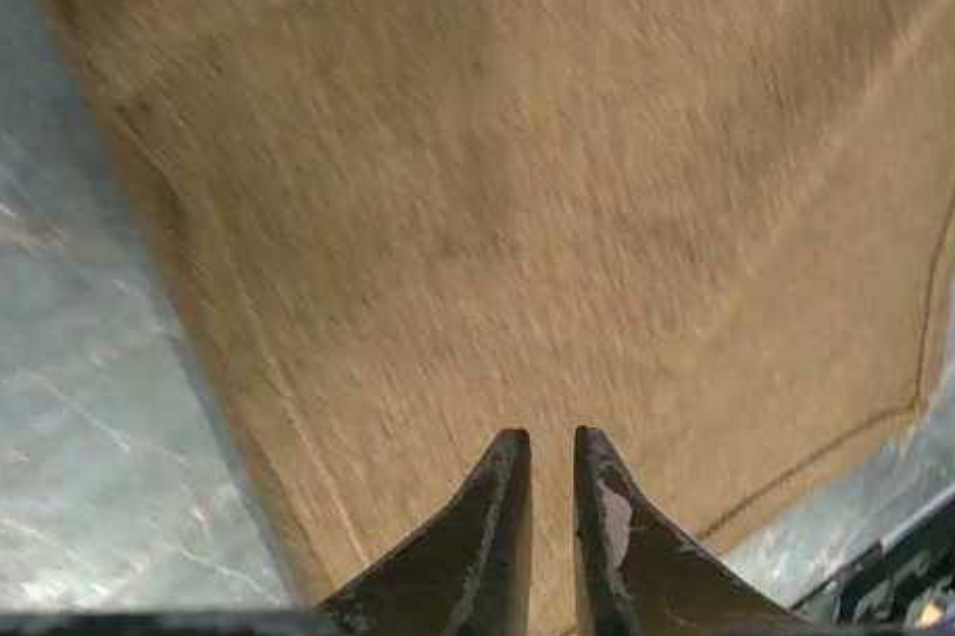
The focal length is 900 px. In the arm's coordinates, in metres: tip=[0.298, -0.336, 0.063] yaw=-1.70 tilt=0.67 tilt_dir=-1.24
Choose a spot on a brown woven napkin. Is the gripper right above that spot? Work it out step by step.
Brown woven napkin: pixel (549, 90)
Going straight down, the gripper lands at: (419, 323)
Gap right in the image ~ 0.032 m
Gap up in the image ~ 0.041 m
Image right, in the arm's axes = (cos(yaw), sin(yaw)) = (cos(-1.70), sin(-1.70)) = (-0.129, -0.992)
Image up, in the arm's axes = (-sin(yaw), cos(yaw)) = (0.992, -0.129)
Move = gap right * image right + gap up * image up = 0.032 * (-0.129, -0.992) + 0.041 * (0.992, -0.129) = (0.037, -0.037) m
New position = tip + move = (0.298, -0.336) + (0.037, -0.037) = (0.335, -0.373) m
Length of the move = sqrt(0.037**2 + (-0.037)**2) = 0.052 m
Lined up (within 0.02 m)? 0.052 >= 0.02, so no
